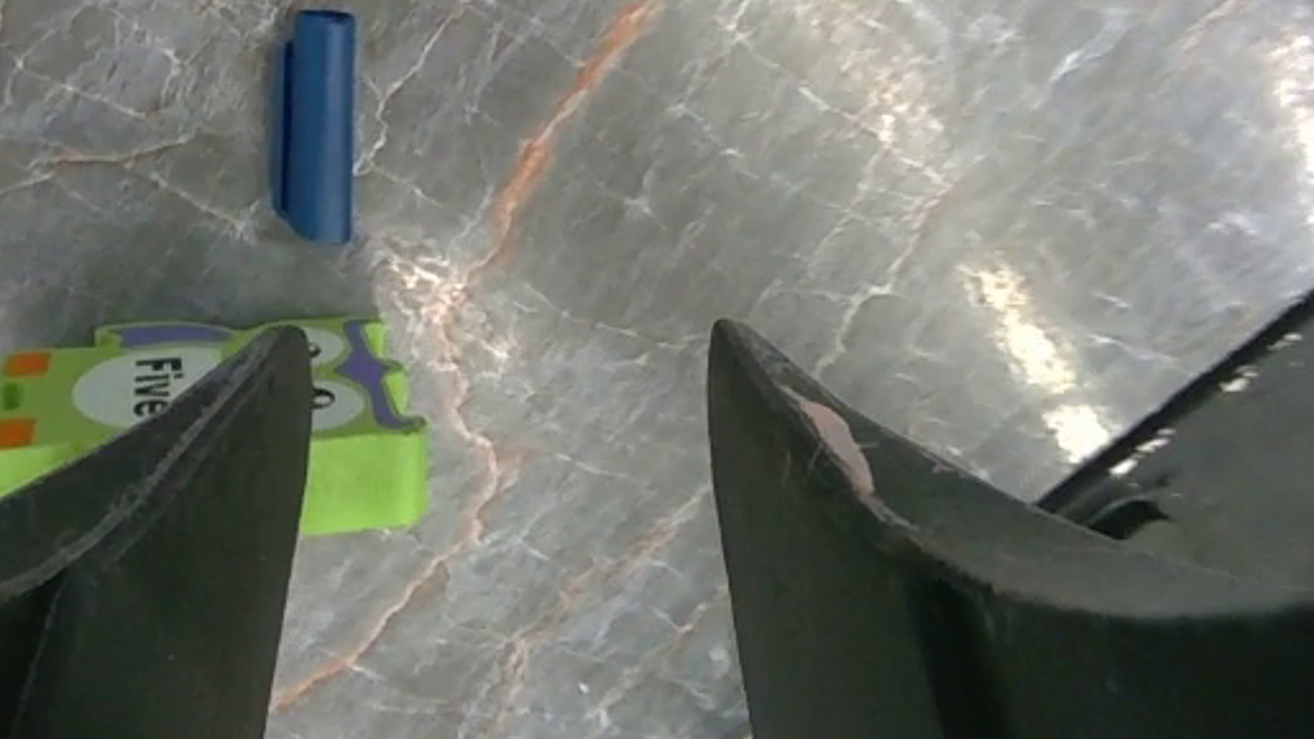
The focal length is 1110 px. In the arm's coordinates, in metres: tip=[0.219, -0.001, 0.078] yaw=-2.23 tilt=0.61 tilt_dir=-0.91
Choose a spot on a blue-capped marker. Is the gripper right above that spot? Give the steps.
Blue-capped marker: pixel (310, 147)
Where the gripper would land: (446, 202)
Offset right in the image: about -0.025 m
Offset up in the image: about 0.015 m
Image right, in the arm's axes = (cos(yaw), sin(yaw)) = (cos(-2.23), sin(-2.23)) = (-0.612, -0.790)
Image up, in the arm's axes = (-sin(yaw), cos(yaw)) = (0.790, -0.612)
Move = offset right * image right + offset up * image up = -0.025 * (-0.612, -0.790) + 0.015 * (0.790, -0.612) = (0.027, 0.011) m
New position = tip + move = (0.219, -0.001) + (0.027, 0.011) = (0.246, 0.010) m
Distance to move = sqrt(0.027^2 + 0.011^2) = 0.029 m
Lined up (within 0.02 m)? 0.029 >= 0.02, so no
